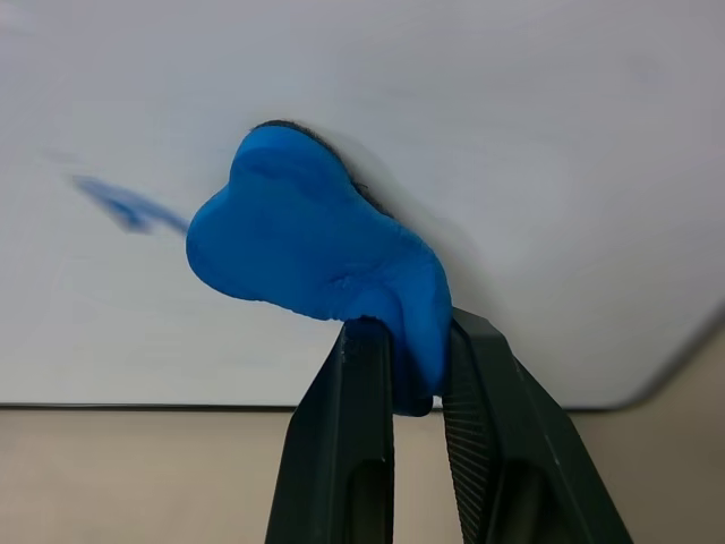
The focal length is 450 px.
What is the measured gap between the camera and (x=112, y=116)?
86mm

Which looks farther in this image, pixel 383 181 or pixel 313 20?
pixel 383 181

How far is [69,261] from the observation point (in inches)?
4.41

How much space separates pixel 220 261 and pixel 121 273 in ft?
0.133

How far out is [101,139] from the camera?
8.9cm

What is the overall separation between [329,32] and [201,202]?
0.154ft

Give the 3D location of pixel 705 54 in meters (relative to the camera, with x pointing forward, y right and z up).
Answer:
(0.078, 0.061, 0.038)

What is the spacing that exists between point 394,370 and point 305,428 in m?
0.027

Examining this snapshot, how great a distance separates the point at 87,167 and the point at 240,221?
0.121 ft

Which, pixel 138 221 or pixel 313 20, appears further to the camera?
pixel 138 221

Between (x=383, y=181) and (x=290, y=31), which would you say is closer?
(x=290, y=31)

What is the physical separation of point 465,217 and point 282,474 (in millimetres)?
68

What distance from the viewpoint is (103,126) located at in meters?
0.087

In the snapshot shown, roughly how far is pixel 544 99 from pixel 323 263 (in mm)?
53

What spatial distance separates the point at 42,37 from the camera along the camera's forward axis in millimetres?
76

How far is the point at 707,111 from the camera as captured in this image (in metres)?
0.085

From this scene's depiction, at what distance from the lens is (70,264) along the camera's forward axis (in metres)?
0.113

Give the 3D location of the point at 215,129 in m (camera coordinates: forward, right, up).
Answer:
(0.088, -0.028, 0.028)

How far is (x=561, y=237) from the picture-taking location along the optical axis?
4.19 inches

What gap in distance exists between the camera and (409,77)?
0.081 metres

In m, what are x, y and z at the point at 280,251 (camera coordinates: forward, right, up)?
(0.090, -0.015, 0.004)
